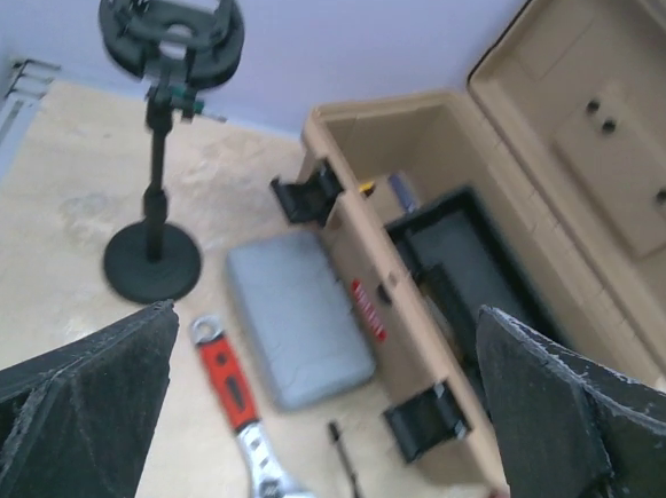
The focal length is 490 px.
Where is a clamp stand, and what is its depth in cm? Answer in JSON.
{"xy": [151, 253], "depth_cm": 53.9}
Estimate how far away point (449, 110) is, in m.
0.655
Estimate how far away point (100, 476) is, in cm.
10.0
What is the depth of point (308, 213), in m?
0.529
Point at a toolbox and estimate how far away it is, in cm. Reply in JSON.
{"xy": [634, 156], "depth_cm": 51.7}
